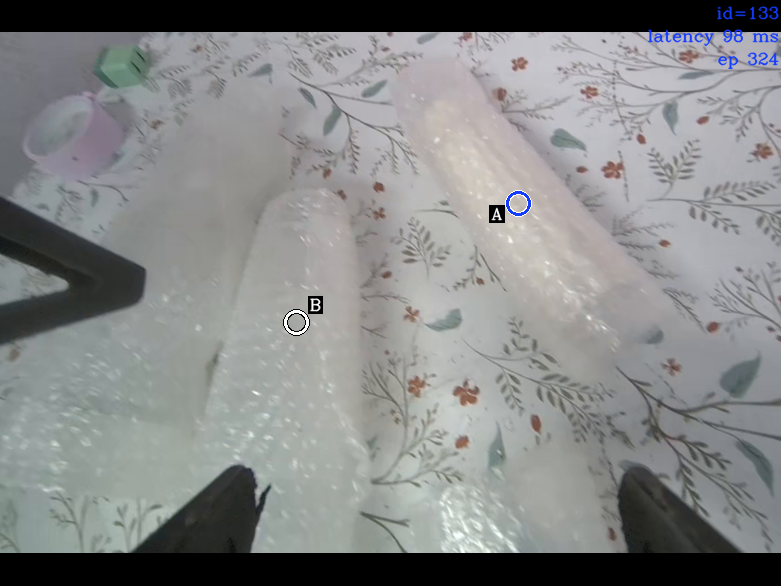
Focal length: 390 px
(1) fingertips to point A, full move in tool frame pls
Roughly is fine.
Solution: Approximately 50 mm to the right, 15 mm up and 176 mm forward.
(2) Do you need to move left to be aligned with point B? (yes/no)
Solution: Yes
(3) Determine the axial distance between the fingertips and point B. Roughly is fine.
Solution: It's 127 mm.
